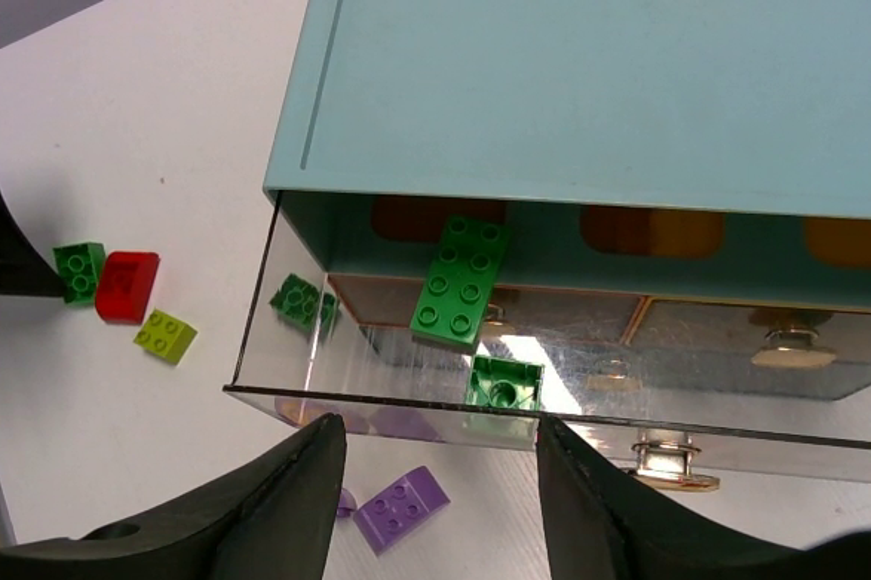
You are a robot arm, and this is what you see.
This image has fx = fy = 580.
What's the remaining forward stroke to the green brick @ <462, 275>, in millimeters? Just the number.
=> 129
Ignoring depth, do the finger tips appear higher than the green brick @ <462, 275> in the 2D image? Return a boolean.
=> false
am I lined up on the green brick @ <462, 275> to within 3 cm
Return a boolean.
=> false
